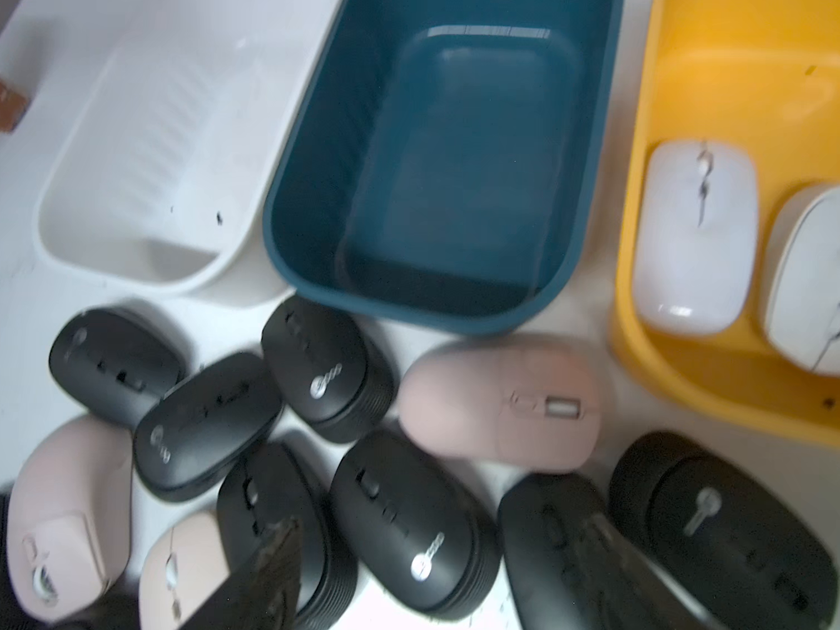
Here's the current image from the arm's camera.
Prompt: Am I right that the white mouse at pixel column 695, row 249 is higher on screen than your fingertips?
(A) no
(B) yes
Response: (B)

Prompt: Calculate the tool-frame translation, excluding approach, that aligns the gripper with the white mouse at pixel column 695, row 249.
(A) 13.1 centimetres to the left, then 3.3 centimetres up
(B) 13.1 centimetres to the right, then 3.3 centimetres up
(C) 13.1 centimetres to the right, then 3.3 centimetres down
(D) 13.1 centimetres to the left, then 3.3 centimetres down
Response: (B)

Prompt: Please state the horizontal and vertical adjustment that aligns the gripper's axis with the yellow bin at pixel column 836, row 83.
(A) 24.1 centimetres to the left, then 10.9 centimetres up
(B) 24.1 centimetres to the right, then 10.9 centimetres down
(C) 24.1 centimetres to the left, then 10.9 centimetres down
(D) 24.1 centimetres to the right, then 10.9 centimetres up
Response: (D)

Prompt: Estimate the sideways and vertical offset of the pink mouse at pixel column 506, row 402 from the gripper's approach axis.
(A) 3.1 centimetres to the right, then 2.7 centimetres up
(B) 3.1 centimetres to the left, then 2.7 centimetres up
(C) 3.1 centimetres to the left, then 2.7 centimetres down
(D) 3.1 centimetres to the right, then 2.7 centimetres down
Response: (D)

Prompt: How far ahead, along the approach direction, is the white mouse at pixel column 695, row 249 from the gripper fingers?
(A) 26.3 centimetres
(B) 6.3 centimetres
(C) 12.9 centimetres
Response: (C)

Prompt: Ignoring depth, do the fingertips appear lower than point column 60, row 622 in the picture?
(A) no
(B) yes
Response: (A)

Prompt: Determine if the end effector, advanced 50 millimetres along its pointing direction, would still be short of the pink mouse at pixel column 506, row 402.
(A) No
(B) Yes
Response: (B)

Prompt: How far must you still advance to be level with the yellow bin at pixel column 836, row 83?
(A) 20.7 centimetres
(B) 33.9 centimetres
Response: (A)

